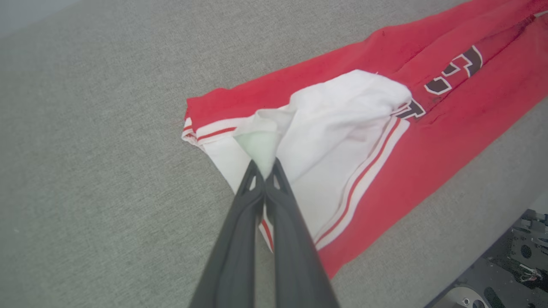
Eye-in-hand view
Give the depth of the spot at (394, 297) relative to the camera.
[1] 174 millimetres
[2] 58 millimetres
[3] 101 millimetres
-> 1
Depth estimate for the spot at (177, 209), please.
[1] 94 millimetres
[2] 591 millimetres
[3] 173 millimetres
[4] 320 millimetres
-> 3
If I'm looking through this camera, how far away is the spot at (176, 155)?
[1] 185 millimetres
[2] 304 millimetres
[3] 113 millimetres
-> 1
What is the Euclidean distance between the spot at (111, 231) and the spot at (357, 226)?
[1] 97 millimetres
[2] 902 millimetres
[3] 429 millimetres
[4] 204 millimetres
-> 4
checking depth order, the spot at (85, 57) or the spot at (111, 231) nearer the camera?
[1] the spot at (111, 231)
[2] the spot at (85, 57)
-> 1
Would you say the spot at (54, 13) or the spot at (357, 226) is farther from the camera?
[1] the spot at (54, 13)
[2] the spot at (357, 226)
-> 1
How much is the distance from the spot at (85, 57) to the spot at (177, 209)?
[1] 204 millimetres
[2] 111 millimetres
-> 1
